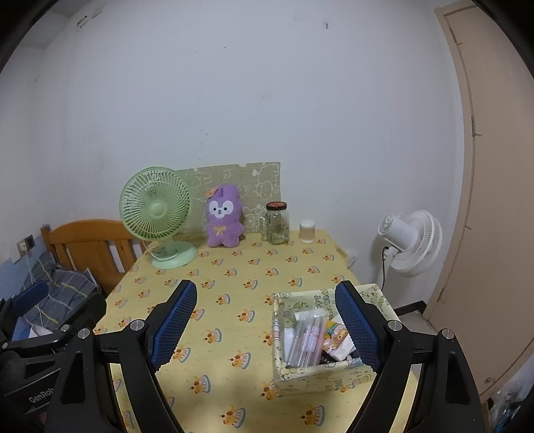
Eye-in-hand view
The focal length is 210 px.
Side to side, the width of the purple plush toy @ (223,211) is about 121 mm.
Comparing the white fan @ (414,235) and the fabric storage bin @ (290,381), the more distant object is the white fan.
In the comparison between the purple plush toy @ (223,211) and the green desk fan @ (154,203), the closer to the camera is the green desk fan.
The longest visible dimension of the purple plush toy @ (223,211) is 222 mm.
